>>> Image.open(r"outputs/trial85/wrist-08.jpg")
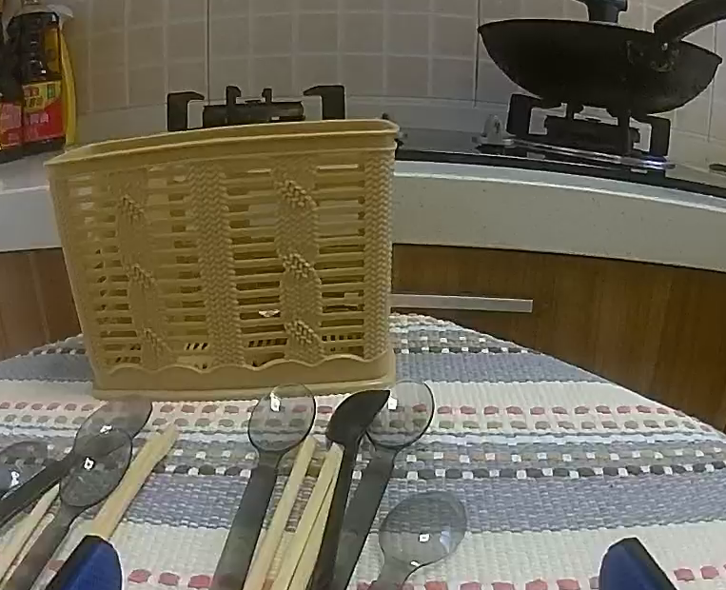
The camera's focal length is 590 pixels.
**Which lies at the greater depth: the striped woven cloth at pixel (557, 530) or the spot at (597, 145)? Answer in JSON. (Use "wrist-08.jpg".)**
{"value": "spot at (597, 145)"}

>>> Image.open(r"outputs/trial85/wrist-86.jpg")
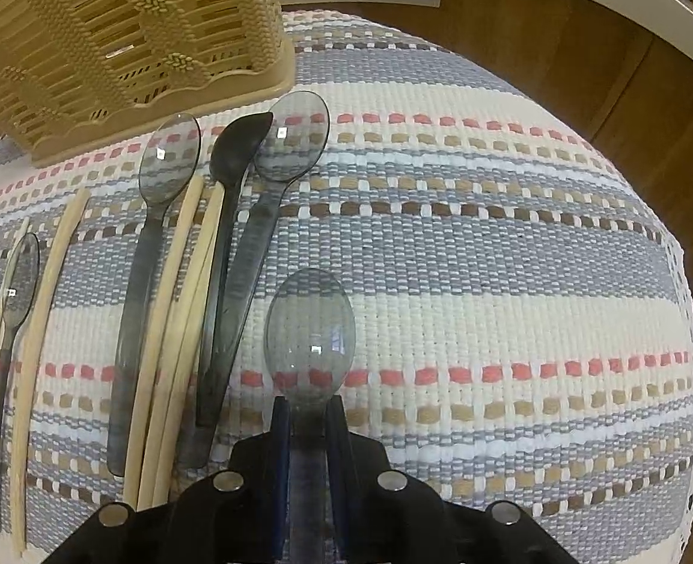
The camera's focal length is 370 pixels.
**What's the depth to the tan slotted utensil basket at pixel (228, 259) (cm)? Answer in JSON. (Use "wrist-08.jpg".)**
{"value_cm": 30}

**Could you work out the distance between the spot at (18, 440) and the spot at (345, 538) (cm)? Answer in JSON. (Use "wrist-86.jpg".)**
{"value_cm": 17}

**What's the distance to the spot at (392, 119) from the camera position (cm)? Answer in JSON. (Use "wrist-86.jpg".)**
{"value_cm": 18}

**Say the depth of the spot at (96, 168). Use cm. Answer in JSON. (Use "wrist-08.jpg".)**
{"value_cm": 27}

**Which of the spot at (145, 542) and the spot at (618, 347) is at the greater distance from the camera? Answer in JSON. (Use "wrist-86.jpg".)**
{"value": "spot at (618, 347)"}

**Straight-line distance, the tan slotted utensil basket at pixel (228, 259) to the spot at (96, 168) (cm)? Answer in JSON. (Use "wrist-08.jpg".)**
{"value_cm": 9}

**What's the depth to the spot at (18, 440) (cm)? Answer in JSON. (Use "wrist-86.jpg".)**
{"value_cm": 11}

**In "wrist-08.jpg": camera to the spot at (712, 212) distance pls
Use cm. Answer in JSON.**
{"value_cm": 40}

